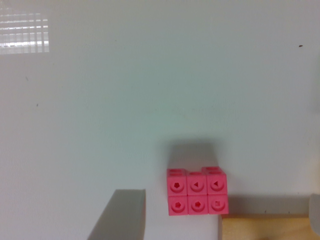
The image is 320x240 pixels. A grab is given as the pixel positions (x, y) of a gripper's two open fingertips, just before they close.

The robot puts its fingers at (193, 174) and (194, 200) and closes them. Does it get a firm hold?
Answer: No

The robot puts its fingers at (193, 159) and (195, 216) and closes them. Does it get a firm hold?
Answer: Yes

